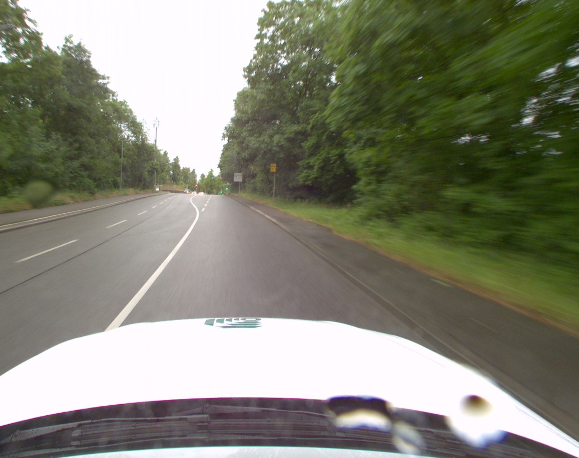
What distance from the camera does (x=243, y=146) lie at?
90.6 feet

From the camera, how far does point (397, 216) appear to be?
1030 centimetres

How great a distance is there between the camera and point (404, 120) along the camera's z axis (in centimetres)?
916

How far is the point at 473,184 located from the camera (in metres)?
9.45

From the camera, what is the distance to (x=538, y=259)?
7.37 meters

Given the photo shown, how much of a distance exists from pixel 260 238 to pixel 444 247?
15.2 feet

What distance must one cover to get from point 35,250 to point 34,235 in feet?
10.1

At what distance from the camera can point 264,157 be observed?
2538 cm

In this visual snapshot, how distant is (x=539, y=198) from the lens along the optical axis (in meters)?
7.78

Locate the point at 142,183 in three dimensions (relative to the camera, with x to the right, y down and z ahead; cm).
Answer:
(-3039, -906, 6691)

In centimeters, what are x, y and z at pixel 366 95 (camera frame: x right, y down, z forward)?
(208, -368, 982)

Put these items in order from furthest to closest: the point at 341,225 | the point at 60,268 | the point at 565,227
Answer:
the point at 341,225, the point at 565,227, the point at 60,268

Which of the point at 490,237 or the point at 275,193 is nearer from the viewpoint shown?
the point at 490,237

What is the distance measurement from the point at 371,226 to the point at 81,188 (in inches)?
1106

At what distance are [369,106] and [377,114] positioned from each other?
133 centimetres

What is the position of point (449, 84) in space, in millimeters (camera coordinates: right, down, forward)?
(3328, -3065, 7792)

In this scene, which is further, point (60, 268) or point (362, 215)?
point (362, 215)

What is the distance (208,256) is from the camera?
7.47m

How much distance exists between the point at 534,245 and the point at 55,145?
30200 millimetres

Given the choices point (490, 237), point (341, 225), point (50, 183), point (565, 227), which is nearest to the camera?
point (565, 227)

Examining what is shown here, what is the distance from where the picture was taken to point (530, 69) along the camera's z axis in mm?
5257

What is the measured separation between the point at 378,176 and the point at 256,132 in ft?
53.9

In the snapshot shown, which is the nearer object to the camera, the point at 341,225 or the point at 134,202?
the point at 341,225
